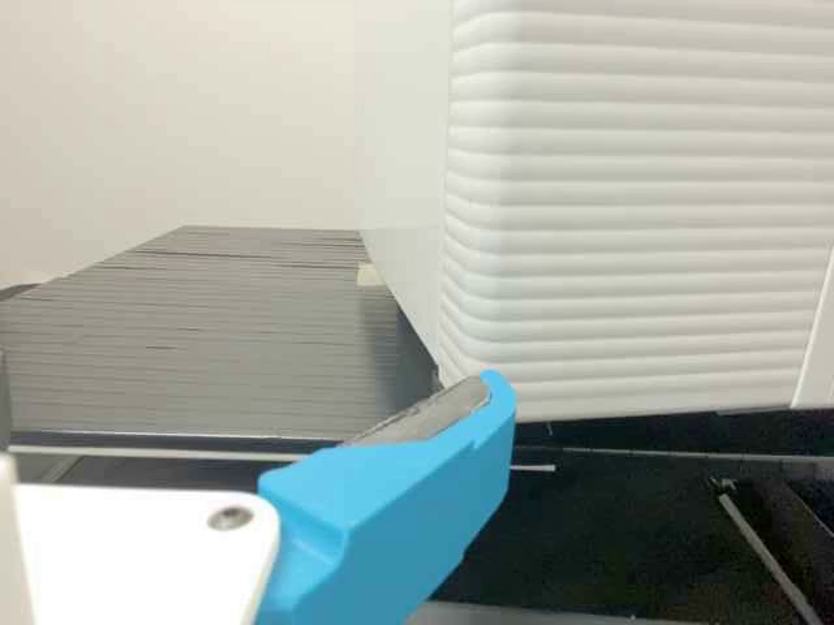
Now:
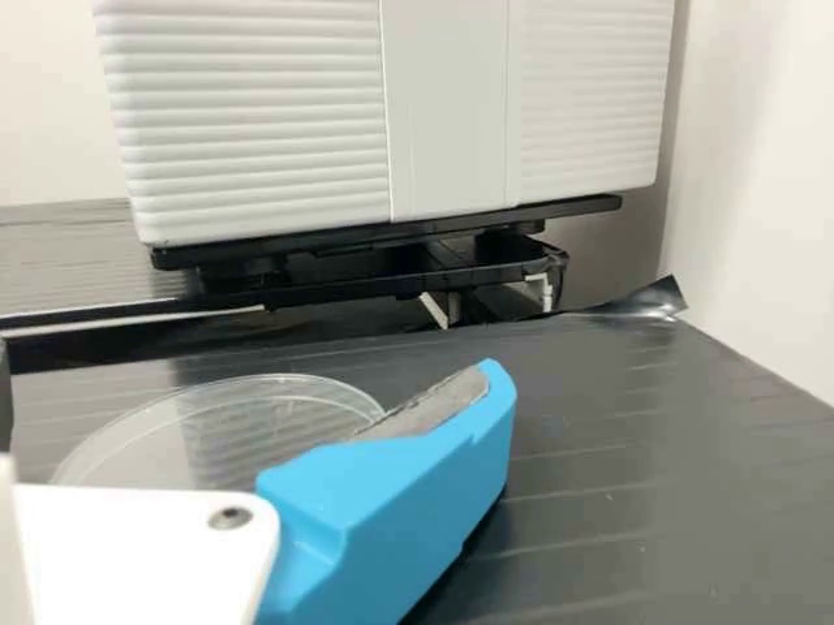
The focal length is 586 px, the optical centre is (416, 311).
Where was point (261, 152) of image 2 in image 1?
[642, 313]
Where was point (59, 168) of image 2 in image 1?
[269, 197]
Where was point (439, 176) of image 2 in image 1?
out of view
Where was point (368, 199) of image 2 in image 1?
[764, 379]
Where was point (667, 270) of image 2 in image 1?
out of view
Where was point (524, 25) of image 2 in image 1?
out of view
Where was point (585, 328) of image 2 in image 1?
out of view
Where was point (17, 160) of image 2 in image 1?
[233, 186]
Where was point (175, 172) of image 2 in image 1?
[529, 334]
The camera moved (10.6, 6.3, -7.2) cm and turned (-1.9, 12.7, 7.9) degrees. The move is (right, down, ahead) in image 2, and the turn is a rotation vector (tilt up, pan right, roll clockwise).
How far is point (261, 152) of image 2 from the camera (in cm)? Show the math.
Same point in image 1: (642, 313)
Lens distortion: small
Corrected for the turn = (642, 313) rotated by (1.9, -12.7, -7.9) degrees = (500, 273)
Parallax in x = 500 - 261 = 239 px
Pixels from centre = 500 - 416 = 84 px
Depth = (focal length × move right - pixels from centre × move ahead) / parallax = (586 × 10.6 - 84 × (-7.2)) / 239 = (6211.6 - (-604.8)) / 239 = 6816.4 / 239 = 28.5 cm
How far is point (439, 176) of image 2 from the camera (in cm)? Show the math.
Same point in image 1: out of view, so can't triangulate
Depth by eye ≈ 32.9 cm
